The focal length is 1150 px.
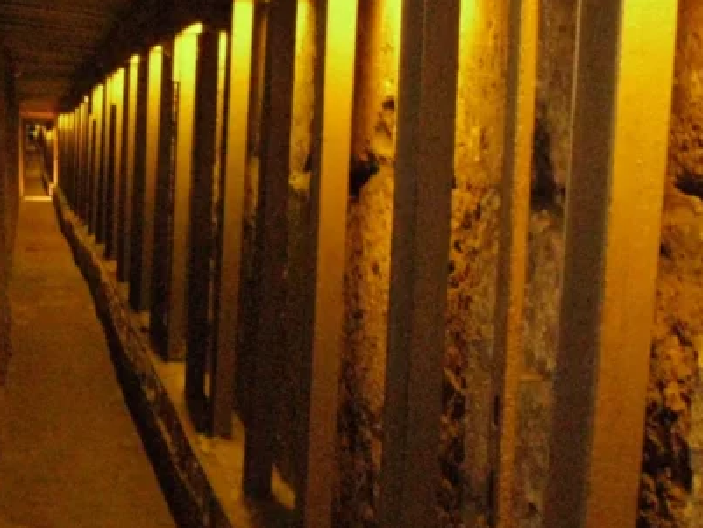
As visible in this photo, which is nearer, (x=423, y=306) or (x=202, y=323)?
(x=423, y=306)

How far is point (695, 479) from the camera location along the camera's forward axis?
2.09 m

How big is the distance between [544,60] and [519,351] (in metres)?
0.70

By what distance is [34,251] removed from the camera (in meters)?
15.9

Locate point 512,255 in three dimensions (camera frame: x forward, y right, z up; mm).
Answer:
(2206, 296, 15)

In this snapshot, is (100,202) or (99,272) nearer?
(99,272)

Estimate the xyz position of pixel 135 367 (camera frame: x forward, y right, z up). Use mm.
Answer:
(8019, -1522, -732)

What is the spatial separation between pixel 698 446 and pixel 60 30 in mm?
8636

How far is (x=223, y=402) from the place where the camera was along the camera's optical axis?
5607 millimetres

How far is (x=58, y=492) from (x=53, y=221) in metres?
16.3

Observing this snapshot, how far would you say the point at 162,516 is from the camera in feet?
19.9

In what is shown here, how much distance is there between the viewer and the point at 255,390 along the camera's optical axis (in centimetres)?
462

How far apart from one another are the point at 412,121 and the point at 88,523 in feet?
12.0

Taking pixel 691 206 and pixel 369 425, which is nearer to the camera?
pixel 691 206

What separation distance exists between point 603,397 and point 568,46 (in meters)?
0.80

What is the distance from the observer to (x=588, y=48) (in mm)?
2102

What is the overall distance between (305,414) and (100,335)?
698 centimetres

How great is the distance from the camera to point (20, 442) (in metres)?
7.06

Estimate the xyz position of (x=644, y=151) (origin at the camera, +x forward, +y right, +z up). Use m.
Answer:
(2.05, 0.49, 0.19)

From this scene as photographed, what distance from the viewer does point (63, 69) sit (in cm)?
1411

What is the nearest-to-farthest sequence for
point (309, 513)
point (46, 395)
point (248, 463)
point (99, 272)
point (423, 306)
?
point (423, 306) < point (309, 513) < point (248, 463) < point (46, 395) < point (99, 272)

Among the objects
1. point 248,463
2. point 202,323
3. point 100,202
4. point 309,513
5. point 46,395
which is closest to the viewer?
point 309,513

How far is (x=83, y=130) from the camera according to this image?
60.3ft
